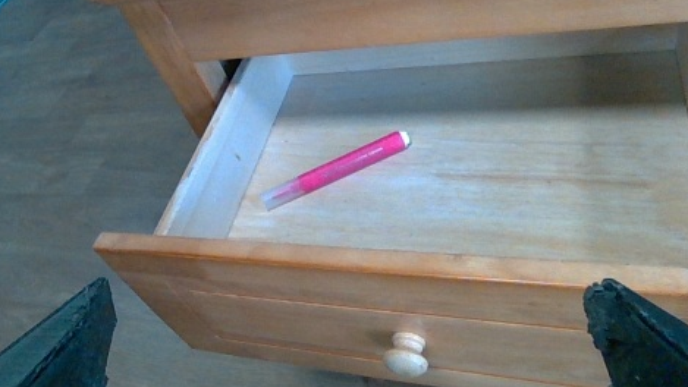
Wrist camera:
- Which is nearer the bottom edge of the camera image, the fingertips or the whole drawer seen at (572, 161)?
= the fingertips
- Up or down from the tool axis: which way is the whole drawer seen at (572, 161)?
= down
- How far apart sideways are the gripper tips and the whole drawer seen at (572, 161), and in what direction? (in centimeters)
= right 19.4
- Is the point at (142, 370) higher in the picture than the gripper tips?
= no
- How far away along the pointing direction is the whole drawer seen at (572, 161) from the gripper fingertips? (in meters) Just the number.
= 0.293
